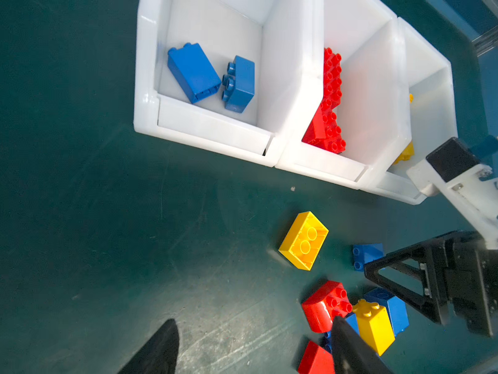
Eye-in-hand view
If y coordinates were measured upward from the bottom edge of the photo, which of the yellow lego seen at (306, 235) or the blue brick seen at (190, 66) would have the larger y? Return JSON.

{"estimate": "the blue brick"}

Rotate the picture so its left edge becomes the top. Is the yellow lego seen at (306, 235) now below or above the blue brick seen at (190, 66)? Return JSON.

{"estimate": "below"}

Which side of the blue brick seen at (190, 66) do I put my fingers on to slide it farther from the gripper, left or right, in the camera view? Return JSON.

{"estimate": "right"}

